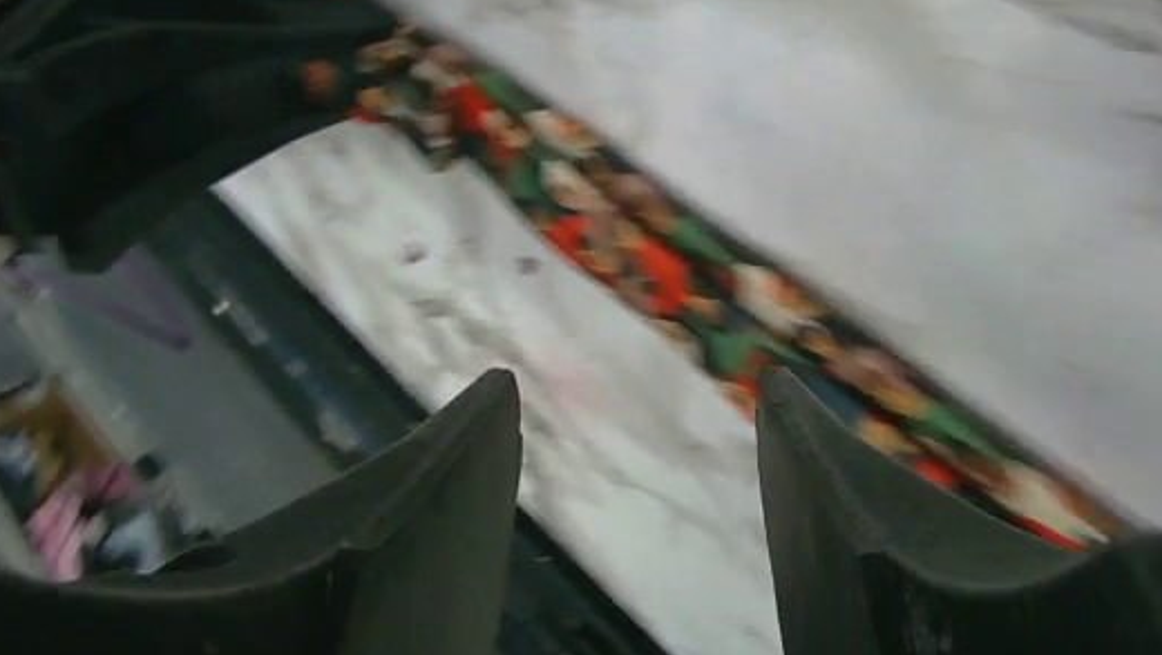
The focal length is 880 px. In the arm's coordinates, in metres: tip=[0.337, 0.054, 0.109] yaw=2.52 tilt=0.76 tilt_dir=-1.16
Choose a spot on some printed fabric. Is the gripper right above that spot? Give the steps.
Printed fabric: pixel (722, 305)
Where the gripper would land: (891, 204)
Offset right in the picture ~ -0.044 m
Offset up in the picture ~ -0.041 m
Picture right, in the arm's axes = (cos(yaw), sin(yaw)) = (cos(2.52), sin(2.52)) = (-0.813, 0.582)
Picture up, in the arm's axes = (-sin(yaw), cos(yaw)) = (-0.582, -0.813)
Move = offset right * picture right + offset up * picture up = -0.044 * (-0.813, 0.582) + (-0.041) * (-0.582, -0.813) = (0.060, 0.008) m
Target = tip + move = (0.337, 0.054) + (0.060, 0.008) = (0.397, 0.062) m
Distance to move = sqrt(0.060**2 + 0.008**2) = 0.061 m
Lined up (within 0.02 m)? 0.061 >= 0.02, so no
